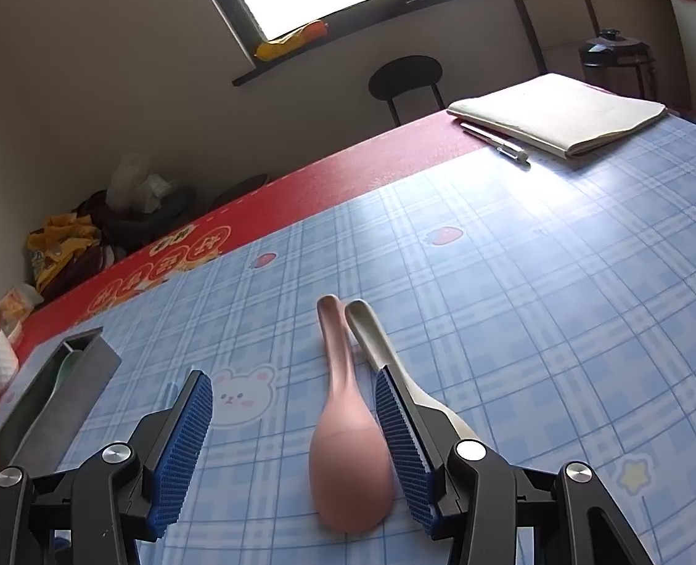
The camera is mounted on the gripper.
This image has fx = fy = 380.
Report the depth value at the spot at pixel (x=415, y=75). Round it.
Looks like 41 inches.
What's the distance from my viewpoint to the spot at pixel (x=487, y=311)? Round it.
Its depth is about 8 inches.
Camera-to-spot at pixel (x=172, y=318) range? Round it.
14 inches, roughly.
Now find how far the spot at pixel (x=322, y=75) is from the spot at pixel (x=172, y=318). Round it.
About 41 inches apart.
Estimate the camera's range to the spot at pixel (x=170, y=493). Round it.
Maybe 3 inches.
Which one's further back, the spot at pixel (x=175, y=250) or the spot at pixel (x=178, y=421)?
The spot at pixel (x=175, y=250) is the farther one.
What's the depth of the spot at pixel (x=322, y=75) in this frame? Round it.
That's 44 inches.
